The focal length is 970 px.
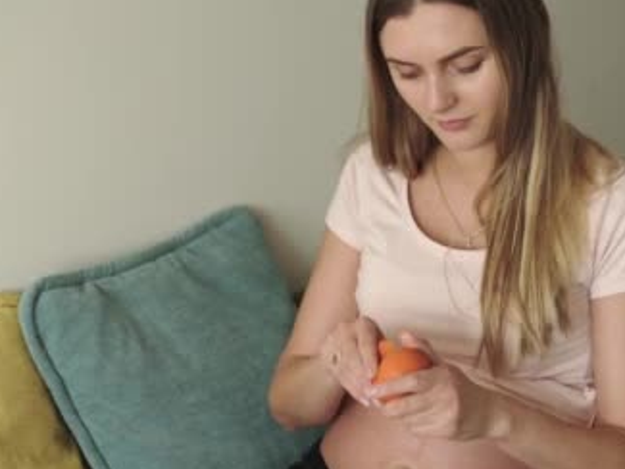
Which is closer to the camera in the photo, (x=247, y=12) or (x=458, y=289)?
(x=458, y=289)

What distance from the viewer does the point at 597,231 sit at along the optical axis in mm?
1075

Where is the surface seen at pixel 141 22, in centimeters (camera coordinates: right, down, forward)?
(-23, -28, 130)

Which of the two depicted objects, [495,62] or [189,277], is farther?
[189,277]

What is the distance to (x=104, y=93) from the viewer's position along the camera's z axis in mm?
1286

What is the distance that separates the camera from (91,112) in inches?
50.4

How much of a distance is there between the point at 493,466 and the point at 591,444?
0.12 meters

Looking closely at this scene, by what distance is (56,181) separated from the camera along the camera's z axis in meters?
1.27

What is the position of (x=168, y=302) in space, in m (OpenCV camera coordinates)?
(-0.19, 0.09, 1.30)

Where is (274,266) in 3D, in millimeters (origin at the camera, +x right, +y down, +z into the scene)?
(-57, 47, 1424)

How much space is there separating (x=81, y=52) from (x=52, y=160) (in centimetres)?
15

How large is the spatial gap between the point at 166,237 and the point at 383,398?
1.93 feet

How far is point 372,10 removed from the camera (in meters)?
1.07

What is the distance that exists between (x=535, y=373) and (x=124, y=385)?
1.67 feet

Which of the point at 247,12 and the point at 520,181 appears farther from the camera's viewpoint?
the point at 247,12

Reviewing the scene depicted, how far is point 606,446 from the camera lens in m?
1.03

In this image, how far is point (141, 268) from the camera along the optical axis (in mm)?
1318

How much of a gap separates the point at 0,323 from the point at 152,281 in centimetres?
21

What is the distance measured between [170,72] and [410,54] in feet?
1.43

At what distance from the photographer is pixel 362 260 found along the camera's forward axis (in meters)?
1.25

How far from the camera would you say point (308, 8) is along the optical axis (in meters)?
1.44
